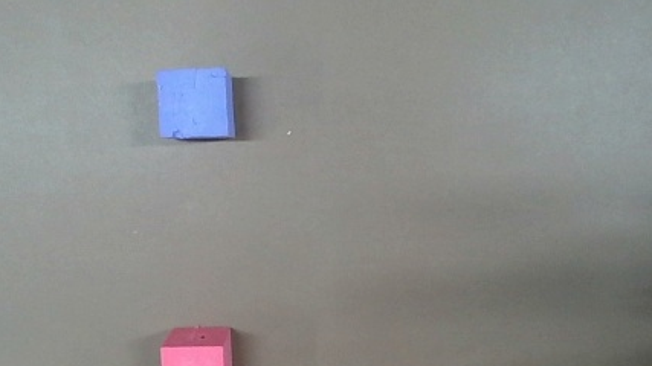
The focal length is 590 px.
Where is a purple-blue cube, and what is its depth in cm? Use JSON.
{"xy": [193, 93], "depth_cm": 52.0}
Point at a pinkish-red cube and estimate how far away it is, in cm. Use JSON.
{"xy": [197, 353], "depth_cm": 55.8}
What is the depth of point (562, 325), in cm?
61.2
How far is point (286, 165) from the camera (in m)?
0.586
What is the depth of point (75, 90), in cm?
57.4
